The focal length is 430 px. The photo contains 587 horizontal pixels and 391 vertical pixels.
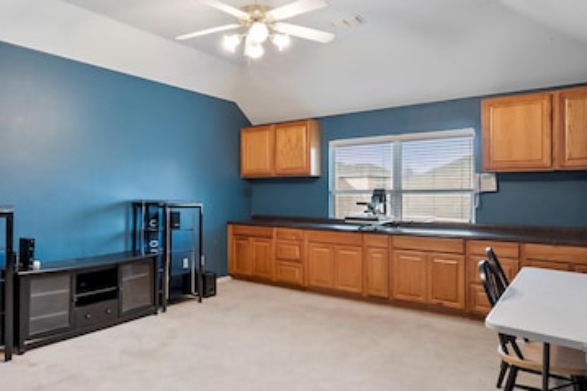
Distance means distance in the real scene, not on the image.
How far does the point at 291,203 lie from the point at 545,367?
15.2 feet

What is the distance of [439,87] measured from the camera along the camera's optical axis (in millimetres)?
5339

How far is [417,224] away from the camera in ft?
18.7

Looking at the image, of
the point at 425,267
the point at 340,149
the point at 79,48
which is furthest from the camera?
the point at 340,149

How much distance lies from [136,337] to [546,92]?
4.62 metres

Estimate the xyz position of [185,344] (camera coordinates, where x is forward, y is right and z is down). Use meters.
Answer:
(3.61, -0.96, 1.29)

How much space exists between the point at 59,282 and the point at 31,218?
80 centimetres

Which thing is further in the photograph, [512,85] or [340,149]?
[340,149]

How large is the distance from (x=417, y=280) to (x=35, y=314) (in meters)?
3.89

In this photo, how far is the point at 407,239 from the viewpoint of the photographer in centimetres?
507

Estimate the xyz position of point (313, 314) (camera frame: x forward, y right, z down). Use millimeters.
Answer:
(4681, 168, 1284)

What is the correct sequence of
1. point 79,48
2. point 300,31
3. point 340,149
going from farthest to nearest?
point 340,149
point 79,48
point 300,31

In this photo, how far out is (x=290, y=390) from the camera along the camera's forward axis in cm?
287

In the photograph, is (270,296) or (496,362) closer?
(496,362)

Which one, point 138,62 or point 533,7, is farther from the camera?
point 138,62

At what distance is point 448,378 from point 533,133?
2.79 metres

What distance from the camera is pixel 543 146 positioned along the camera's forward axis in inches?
186

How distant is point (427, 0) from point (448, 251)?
2472mm

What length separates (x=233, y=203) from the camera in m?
6.59

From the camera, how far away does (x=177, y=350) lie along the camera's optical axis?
3.44 m

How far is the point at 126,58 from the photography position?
464 cm

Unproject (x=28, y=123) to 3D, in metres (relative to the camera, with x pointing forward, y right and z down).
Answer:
(3.86, -2.60, -0.70)

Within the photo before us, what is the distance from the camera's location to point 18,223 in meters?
3.78
